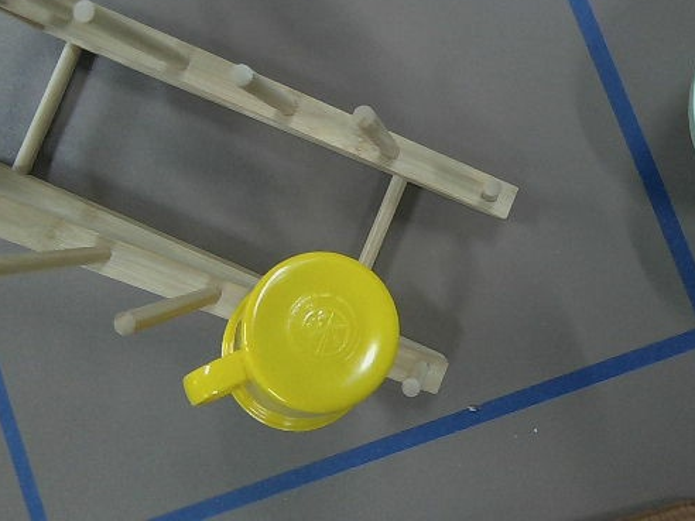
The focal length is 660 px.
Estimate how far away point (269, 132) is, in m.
0.39
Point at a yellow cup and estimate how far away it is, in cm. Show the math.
Pixel: (311, 338)
Endpoints: (239, 305), (363, 398)
Apparent size = √((363 − 239)² + (398 − 305)²) = 155 px
Real size ≈ 6.3 cm
Distance from the camera = focal length × real size / apparent size = 660 × 6.3 / 155 = 26.8 cm
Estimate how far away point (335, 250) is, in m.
0.38
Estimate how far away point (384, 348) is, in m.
0.27
